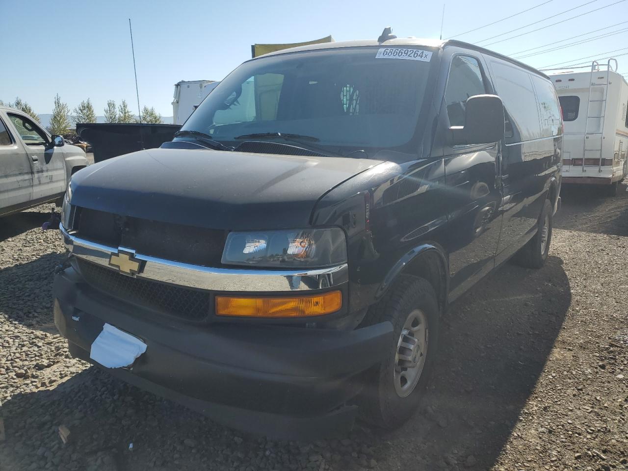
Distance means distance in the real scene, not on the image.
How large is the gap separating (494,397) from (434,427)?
55 centimetres

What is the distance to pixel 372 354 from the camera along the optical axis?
77.2 inches

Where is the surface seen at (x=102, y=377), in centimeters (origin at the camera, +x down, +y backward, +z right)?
(88, -294, -131)

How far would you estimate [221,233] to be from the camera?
1.88 metres

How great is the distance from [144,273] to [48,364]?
164 cm

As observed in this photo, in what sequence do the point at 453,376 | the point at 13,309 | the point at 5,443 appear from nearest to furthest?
1. the point at 5,443
2. the point at 453,376
3. the point at 13,309

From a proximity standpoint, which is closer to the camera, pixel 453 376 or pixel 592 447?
pixel 592 447

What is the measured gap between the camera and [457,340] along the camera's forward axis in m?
3.69

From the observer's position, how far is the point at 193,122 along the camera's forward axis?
10.7ft

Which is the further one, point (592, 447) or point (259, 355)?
point (592, 447)

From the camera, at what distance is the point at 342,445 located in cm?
242

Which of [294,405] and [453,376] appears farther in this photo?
[453,376]

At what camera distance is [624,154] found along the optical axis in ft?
36.0

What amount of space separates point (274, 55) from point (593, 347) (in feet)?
10.7

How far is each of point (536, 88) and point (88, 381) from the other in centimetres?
478

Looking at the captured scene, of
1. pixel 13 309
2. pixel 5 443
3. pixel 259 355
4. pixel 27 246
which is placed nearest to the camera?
pixel 259 355

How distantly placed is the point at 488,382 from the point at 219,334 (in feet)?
6.72

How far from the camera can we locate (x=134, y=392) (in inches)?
110

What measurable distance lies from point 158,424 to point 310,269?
4.55 feet

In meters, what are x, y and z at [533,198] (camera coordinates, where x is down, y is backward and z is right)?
(-0.35, -4.51, 2.09)

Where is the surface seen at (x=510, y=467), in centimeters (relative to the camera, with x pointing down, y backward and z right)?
(114, -233, 96)

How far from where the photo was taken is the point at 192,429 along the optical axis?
250 cm

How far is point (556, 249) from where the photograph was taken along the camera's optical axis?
21.8 feet
